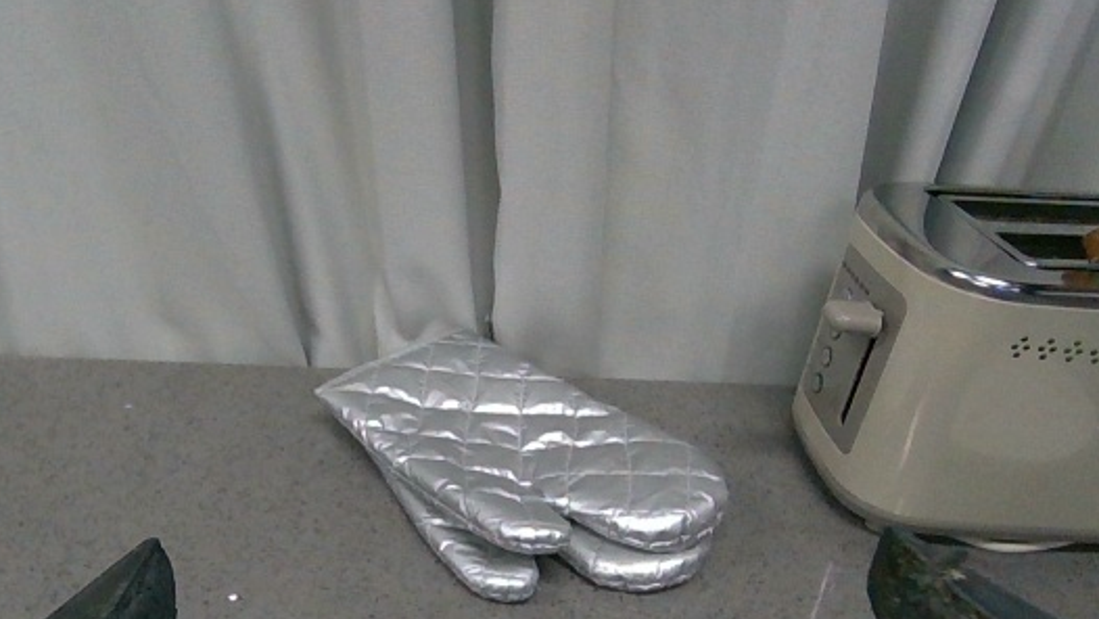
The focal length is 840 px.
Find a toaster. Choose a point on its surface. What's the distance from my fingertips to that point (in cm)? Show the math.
Where the fingertips would meet: at (518, 557), depth ~ 10.2 cm
Toaster: at (947, 404), depth ~ 47.2 cm
Forward = object depth - fingertip depth = 47.2 - 10.2 = 37.0 cm
Right of the fingertips ~ 28.3 cm
Down from the fingertips ~ -1.9 cm
Distance = sqrt(forward**2 + right**2 + down**2) = sqrt(37.0**2 + 28.3**2 + (-1.9)**2) = 46.6 cm
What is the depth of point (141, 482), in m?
0.563
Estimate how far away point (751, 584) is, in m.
0.498
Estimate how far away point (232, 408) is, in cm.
64.1
